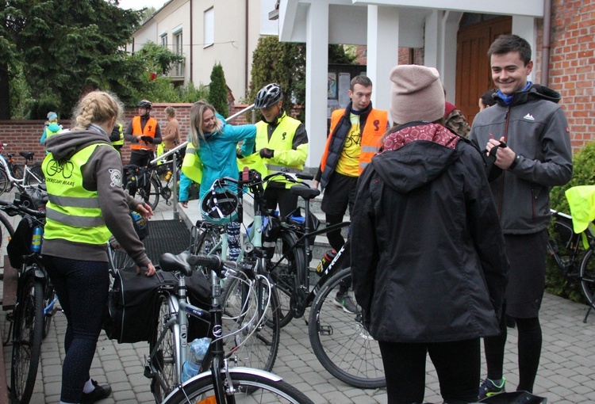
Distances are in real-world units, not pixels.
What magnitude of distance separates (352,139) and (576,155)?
2.30 meters

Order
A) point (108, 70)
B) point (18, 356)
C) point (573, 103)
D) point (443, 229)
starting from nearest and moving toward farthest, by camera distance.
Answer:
point (443, 229), point (18, 356), point (573, 103), point (108, 70)

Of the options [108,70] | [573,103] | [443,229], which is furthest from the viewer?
[108,70]

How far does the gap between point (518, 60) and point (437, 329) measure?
180cm

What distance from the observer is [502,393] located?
2938 millimetres

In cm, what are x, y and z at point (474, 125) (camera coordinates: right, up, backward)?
(107, 47, -371)

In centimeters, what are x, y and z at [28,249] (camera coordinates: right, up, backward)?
(-183, -32, -416)

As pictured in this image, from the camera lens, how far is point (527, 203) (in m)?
3.38

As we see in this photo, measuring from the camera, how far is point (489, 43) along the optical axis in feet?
30.0

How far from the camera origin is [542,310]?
5.75 m

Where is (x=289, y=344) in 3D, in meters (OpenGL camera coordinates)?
(-0.07, -1.17, -5.00)

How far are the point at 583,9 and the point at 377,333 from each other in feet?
21.2

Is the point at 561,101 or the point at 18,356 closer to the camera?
the point at 18,356

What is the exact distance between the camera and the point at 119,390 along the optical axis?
13.8ft

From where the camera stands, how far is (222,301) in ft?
13.2

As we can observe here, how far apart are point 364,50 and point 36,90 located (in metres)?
11.6

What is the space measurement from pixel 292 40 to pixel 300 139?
5.09m

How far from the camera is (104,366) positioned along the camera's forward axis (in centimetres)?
465

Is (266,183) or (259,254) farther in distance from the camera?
(266,183)

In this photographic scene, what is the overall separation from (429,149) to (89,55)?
60.5 ft

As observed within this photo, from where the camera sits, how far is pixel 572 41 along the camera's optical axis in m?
7.42

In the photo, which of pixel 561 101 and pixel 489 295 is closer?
pixel 489 295

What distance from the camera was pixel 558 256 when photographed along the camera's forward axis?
584 cm
